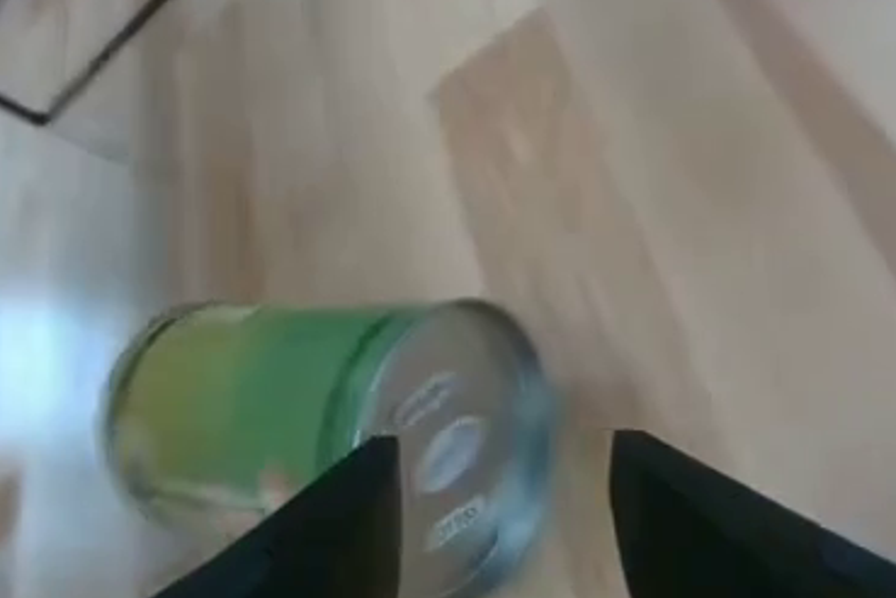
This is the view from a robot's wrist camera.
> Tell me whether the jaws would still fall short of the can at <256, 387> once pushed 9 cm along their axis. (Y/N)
N
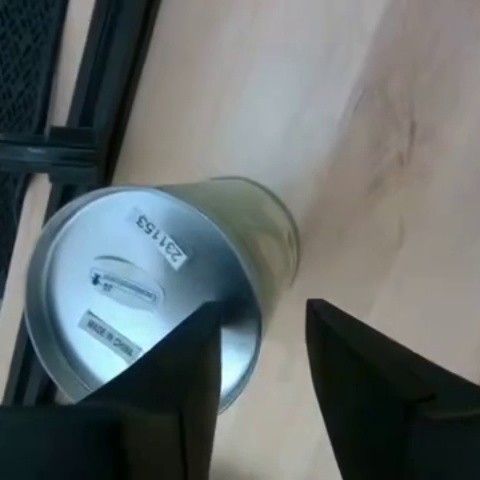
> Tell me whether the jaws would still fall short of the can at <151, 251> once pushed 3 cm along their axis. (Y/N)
N
